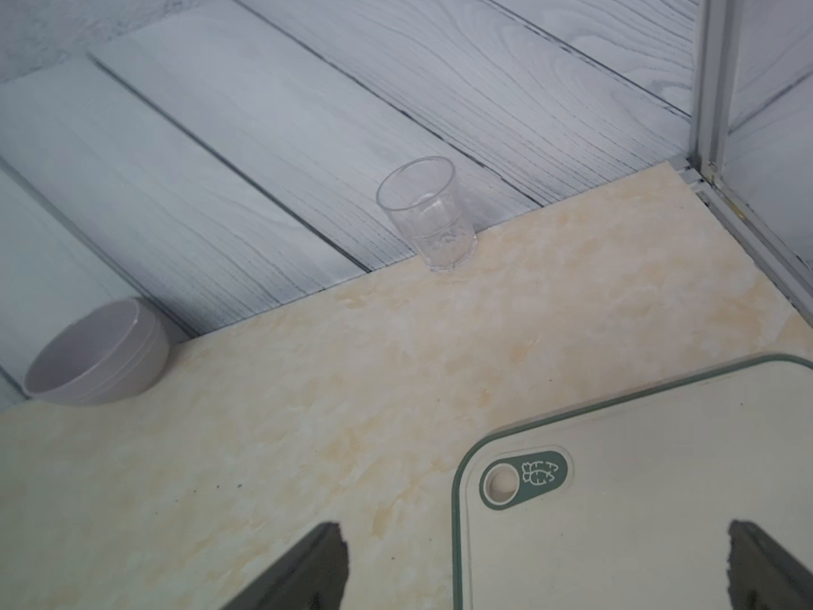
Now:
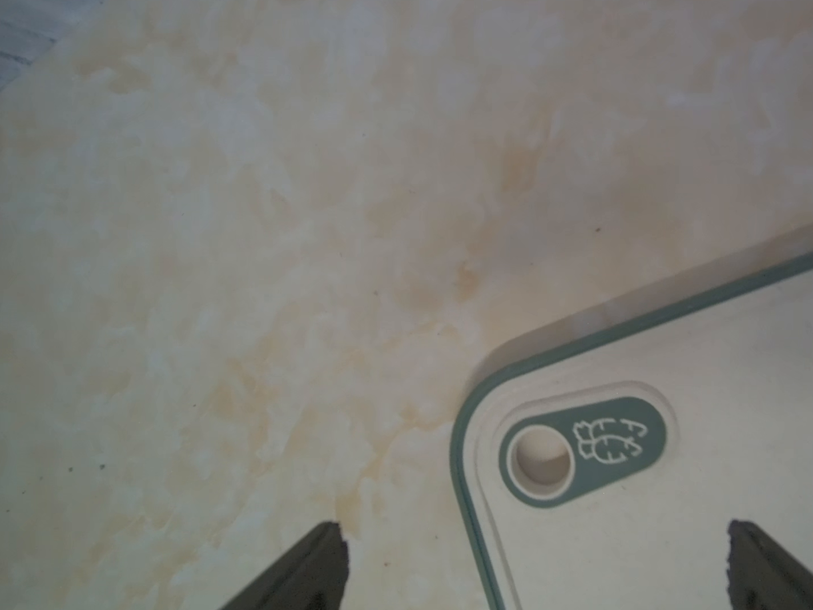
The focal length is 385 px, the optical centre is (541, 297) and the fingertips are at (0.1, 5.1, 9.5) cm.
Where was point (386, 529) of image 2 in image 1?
[401, 534]
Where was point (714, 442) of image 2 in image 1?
[592, 476]
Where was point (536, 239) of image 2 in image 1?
[521, 380]
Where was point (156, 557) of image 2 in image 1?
[242, 549]
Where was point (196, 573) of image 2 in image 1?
[261, 562]
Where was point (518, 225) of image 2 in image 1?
[514, 374]
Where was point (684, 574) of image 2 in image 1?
[569, 558]
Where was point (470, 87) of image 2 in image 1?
[505, 321]
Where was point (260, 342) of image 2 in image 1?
[368, 420]
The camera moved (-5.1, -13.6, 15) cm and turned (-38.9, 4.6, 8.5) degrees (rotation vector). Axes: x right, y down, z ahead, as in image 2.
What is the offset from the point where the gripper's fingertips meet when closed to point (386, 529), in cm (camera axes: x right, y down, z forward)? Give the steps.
In image 1: (401, 534)
Lens distortion: small
Corrected for the turn = (401, 534) rotated by (38.9, -4.6, -8.5) degrees = (403, 268)
Shift in y = 268 - 529 = -261 px
Pixels from centre = 268 - 297 = -29 px
Depth = (focal length · move down - pixels from centre · move ahead) / shift = (385 · (-13.6) - (-29) · 15) / (-261) = (-5236 - (-435)) / (-261) = -4801 / (-261) = 18.4 cm
Right of the camera ≈ -7.4 cm
Down from the camera ≈ 10.3 cm
Offset = (right, down, depth) - fingertips = (-7.4, 10.3, 18.4) - (0.1, 5.1, 9.5) = (-7.5, 5.2, 8.9) cm
Between the fingers? no
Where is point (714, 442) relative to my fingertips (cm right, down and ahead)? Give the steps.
In image 1: (592, 476)
Lens distortion: small
Corrected for the turn = (592, 476) rotated by (38.9, -4.6, -8.5) degrees = (562, 195)
Shift in y = 195 - 442 = -247 px
Pixels from centre = 195 - 297 = -102 px
Depth = (focal length · move down - pixels from centre · move ahead) / shift = (385 · (-13.6) - (-102) · 15) / (-247) = (-5236 - (-1530)) / (-247) = -3706 / (-247) = 15.0 cm
Right of the camera ≈ 6.8 cm
Down from the camera ≈ 5.3 cm
Offset = (right, down, depth) - fingertips = (6.8, 5.3, 15.0) - (0.1, 5.1, 9.5) = (6.7, 0.2, 5.5) cm
Between the fingers? no
